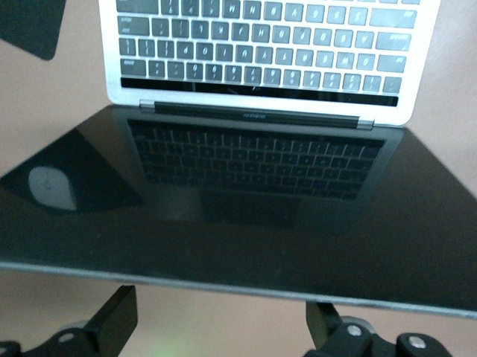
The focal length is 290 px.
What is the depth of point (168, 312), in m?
0.38
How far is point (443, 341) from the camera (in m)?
0.36
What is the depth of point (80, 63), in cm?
29.0
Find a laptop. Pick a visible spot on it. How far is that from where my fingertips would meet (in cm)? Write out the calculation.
Where the fingertips would meet: at (222, 290), depth ≈ 16.4 cm
Laptop: at (338, 62), depth ≈ 26.7 cm
Ahead = object depth - fingertip depth = 26.7 - 16.4 = 10.3 cm
Right of the fingertips ≈ 10.1 cm
Down from the fingertips ≈ -17.3 cm
Straight-line distance = √(ahead² + right² + down²) = √(10.3² + 10.1² + (-17.3)²) = 22.5 cm
